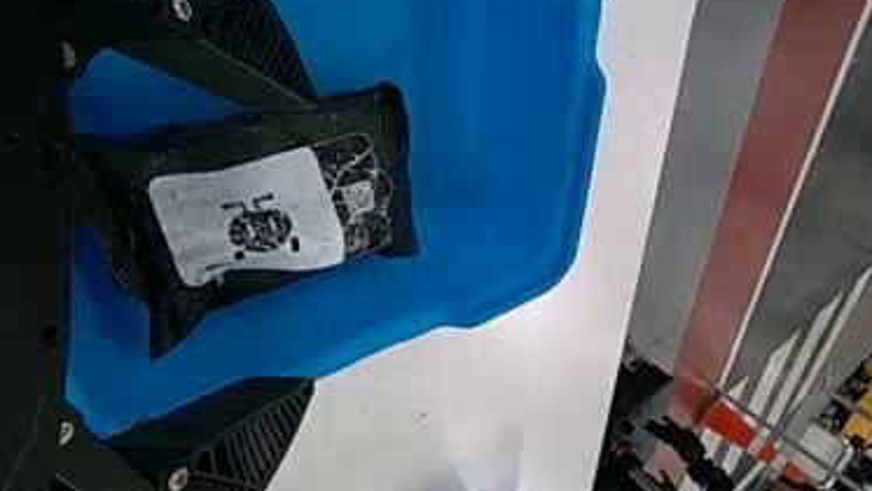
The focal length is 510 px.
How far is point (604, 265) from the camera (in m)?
0.47
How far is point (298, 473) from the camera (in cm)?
33.9
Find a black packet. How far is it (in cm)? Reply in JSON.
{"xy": [234, 204], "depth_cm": 19.8}
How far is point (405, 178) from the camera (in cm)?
25.4
